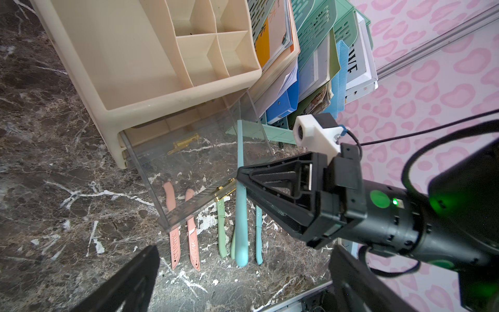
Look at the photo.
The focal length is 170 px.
**Laying a cloth over one half of the frame, right or left, which half leaves the part of the beige organizer at pixel [153, 56] covered?
[A] left
[B] right**
[A] left

**Suppose a robot drags the beige organizer at pixel [153, 56] a little to the right. Relative to the image, is that away from the centre or toward the centre?
[A] toward the centre
[B] away from the centre**
[A] toward the centre

